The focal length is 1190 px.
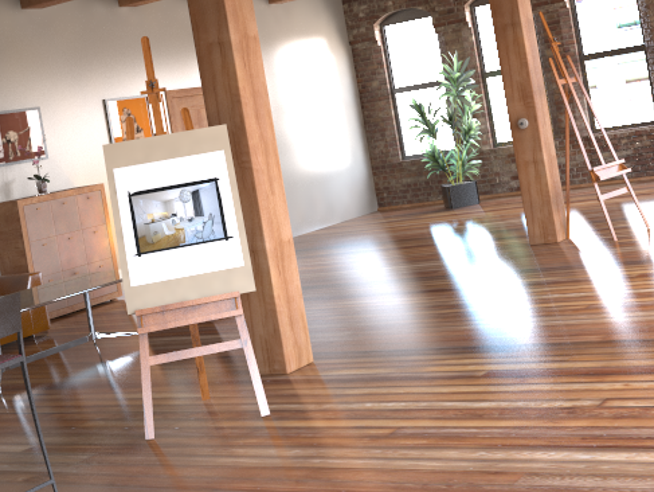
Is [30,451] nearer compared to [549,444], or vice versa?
[549,444]

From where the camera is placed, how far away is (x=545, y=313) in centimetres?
785

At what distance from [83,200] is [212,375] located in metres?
4.93

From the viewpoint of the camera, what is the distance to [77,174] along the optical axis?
41.6 feet

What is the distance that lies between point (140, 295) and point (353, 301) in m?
3.44

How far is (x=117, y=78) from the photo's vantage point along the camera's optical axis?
1329 centimetres

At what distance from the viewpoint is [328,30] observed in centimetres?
1695

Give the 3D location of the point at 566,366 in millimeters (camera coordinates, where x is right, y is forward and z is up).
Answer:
(1266, 6376, -631)

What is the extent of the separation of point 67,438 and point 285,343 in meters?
1.42

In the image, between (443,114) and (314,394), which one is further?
(443,114)

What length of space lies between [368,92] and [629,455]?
13002 mm

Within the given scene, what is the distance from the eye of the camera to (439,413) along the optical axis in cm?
590

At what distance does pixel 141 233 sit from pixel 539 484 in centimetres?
281

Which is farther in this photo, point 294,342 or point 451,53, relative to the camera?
point 451,53

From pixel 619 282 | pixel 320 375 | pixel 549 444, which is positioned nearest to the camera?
pixel 549 444

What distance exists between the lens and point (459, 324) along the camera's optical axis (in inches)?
315

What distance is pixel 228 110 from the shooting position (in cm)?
727

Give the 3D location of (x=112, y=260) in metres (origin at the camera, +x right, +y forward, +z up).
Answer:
(-2.22, 12.47, -0.14)

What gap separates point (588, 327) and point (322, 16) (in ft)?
34.4

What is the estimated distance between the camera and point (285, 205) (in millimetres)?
7503

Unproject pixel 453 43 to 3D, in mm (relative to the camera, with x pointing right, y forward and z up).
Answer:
(1776, 16508, 2836)

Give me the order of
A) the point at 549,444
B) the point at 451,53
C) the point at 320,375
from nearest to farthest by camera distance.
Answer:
the point at 549,444
the point at 320,375
the point at 451,53

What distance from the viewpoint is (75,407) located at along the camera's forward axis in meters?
7.52
